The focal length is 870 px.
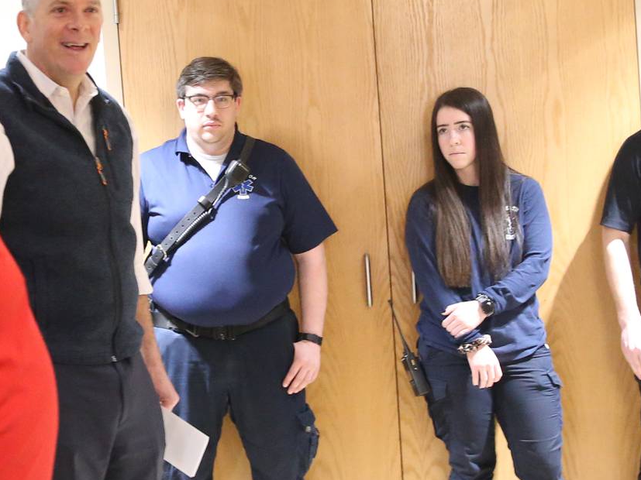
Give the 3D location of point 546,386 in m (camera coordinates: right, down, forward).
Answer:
(0.74, 0.48, 2.89)

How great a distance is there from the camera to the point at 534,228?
2907mm

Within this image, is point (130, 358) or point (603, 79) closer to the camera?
point (130, 358)

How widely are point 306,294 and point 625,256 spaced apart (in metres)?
1.09

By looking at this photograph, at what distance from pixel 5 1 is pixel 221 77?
95 centimetres

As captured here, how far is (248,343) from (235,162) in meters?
0.59

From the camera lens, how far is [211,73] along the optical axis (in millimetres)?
2788

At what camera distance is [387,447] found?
3.19 m

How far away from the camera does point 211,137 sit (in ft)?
9.28

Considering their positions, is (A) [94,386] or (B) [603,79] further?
(B) [603,79]

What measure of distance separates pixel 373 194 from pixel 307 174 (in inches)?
9.9

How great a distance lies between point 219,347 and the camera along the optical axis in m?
2.83

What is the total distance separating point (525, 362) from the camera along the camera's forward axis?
2888 mm

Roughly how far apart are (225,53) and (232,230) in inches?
27.9

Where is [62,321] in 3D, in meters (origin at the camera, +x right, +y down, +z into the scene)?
(-0.56, 0.18, 1.87)

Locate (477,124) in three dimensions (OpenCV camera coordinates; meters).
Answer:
(0.53, -0.39, 2.94)

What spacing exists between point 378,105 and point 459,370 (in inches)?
38.0

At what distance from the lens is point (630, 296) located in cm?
295

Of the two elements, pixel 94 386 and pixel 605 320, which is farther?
pixel 605 320

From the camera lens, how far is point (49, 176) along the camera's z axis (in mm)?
1845

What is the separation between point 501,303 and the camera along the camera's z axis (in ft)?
9.19
